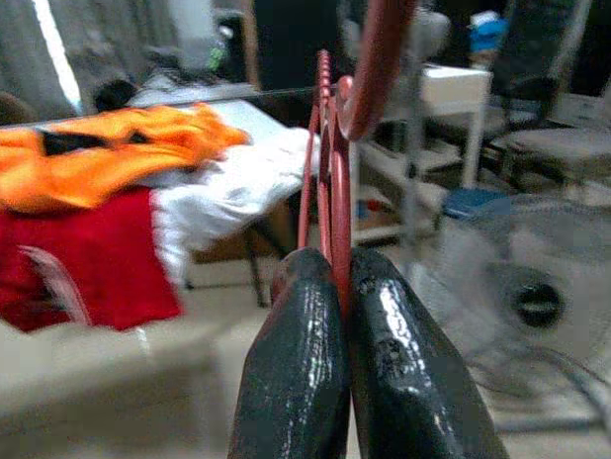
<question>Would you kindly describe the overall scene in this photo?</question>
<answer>Dark gripper fingers hold a thin red looped object in the foreground of an indoor room. On the left, orange, white and red fabrics are draped over a table, while the right side has a caged fan, chairs and a white desk-like piece of furniture. Much of the background is blurry.</answer>
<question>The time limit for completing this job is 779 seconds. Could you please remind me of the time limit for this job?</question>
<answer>779 seconds</answer>
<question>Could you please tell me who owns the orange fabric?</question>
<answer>I'm sorry, but the photo can't show who owns the orange fabric.</answer>
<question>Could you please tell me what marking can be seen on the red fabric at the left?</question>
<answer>Pale, whitish stripes</answer>
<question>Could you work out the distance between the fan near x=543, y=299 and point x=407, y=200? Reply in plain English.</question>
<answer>roughly 478 mm</answer>
